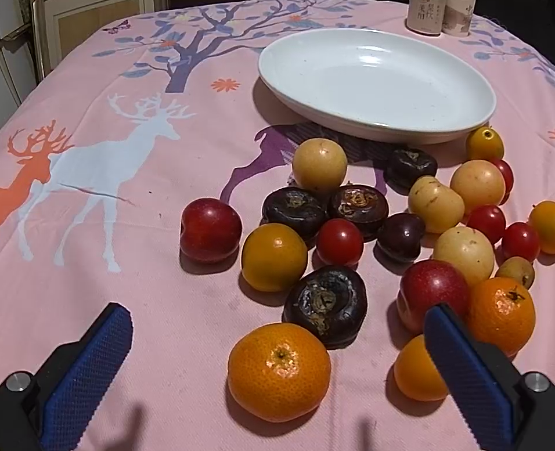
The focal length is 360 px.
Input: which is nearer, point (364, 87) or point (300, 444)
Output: Point (300, 444)
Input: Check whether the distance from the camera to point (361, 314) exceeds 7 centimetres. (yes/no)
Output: Yes
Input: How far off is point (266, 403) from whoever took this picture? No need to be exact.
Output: About 14 centimetres
